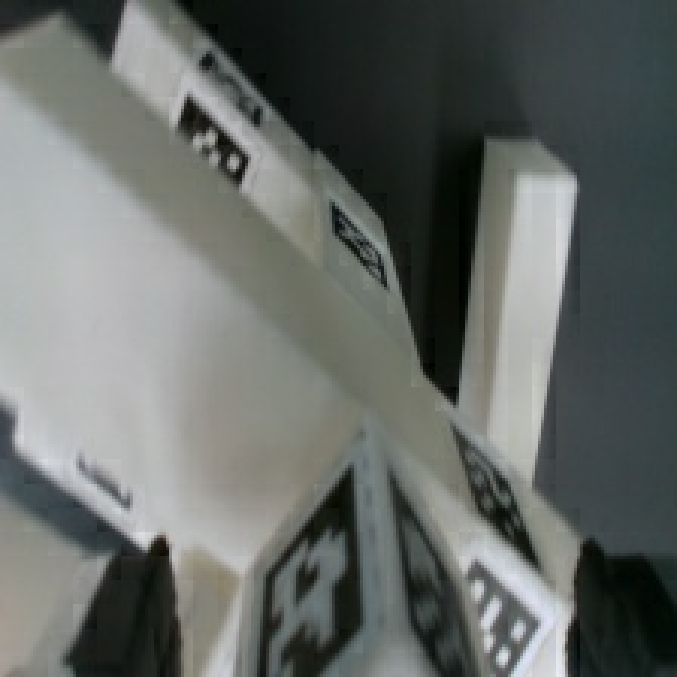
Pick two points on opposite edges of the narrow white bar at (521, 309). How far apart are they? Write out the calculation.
Actual span ~ 3.3 cm
Opposite edges: (469, 304), (556, 313)
Span in the image = sqrt((556 - 469)**2 + (313 - 304)**2) = 87 px
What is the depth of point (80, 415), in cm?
8.2
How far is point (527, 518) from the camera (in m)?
0.12
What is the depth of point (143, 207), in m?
0.07
